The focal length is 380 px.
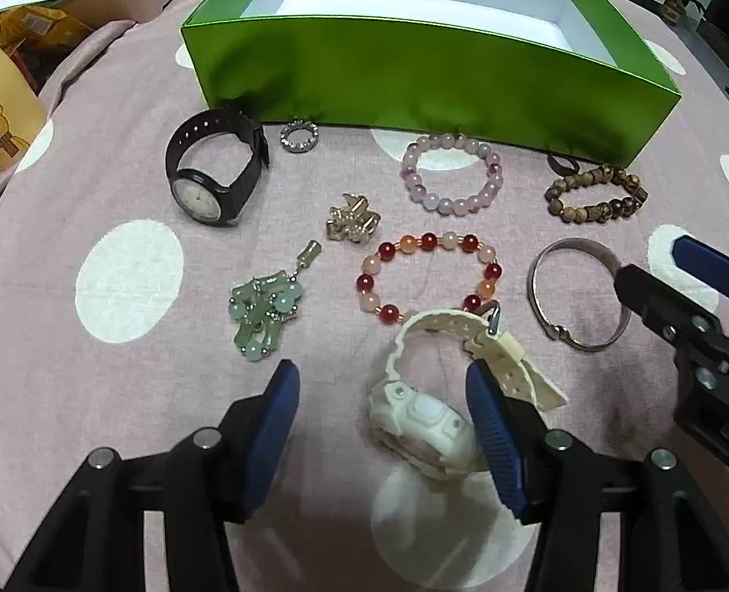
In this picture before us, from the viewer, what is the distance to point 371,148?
0.197 m

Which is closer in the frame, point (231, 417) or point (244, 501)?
point (244, 501)

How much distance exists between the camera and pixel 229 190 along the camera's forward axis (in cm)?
15.6

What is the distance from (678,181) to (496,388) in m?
0.251

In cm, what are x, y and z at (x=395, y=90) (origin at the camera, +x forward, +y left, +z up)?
(17.4, -1.5, 10.6)

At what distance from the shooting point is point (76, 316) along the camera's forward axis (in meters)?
0.158

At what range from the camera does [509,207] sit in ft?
0.610

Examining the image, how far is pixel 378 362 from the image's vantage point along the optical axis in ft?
0.512

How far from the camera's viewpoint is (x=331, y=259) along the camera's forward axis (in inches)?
6.80

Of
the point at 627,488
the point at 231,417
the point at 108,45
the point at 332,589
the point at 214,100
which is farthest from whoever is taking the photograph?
the point at 108,45

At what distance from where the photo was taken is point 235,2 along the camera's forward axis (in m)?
0.178

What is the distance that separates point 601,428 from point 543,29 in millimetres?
342

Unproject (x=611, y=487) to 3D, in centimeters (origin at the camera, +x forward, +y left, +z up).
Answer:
(6.2, -5.4, -4.4)

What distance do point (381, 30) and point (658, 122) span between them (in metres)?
0.170

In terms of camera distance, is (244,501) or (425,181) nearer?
(244,501)

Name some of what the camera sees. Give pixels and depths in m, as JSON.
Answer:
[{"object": "pink polka-dot desk", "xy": [74, 373], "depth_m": 0.147}]

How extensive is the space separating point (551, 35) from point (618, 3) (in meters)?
0.280

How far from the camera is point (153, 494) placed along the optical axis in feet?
0.215
